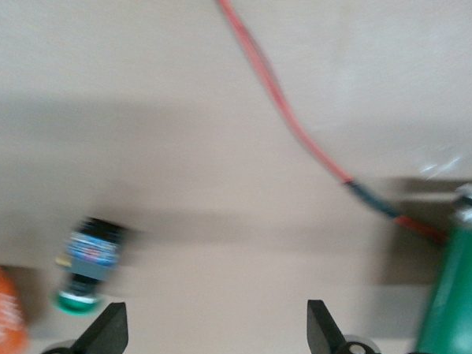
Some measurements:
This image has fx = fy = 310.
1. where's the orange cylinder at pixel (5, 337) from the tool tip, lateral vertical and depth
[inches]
left 7.6 inches; down 2.9 inches; forward 3.7 inches
